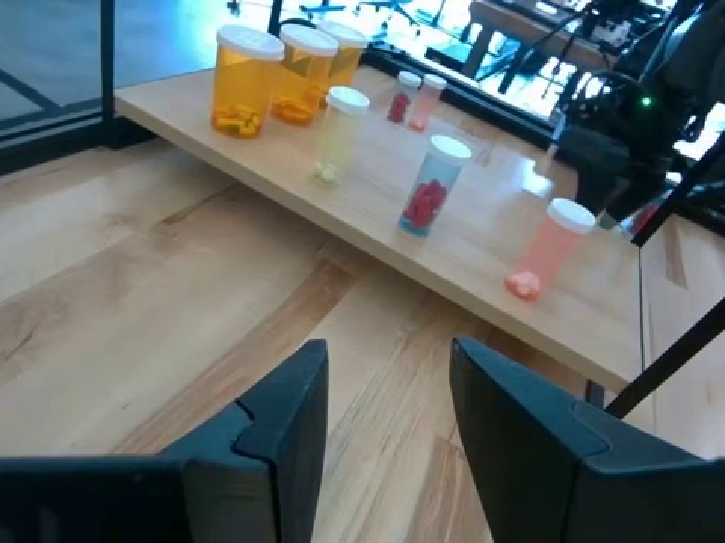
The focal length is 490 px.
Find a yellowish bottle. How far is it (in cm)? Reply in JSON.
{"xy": [251, 47], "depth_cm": 31.2}
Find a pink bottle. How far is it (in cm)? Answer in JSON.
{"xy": [570, 220], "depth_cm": 26.8}
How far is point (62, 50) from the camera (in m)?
2.443
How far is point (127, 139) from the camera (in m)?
0.381
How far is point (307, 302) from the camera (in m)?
0.311
